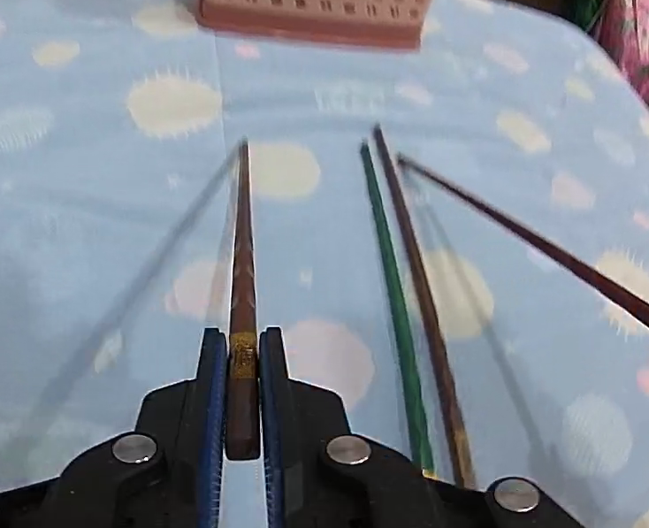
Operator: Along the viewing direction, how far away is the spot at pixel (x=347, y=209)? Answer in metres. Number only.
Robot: 0.303
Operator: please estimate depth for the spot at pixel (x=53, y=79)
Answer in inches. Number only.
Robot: 12.3
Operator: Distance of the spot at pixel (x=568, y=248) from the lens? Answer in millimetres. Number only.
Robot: 328
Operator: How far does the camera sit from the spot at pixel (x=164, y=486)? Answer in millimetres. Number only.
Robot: 71
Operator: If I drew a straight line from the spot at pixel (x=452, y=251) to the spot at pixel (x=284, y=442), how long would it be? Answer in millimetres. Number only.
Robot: 238
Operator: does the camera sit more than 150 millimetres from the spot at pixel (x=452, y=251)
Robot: yes
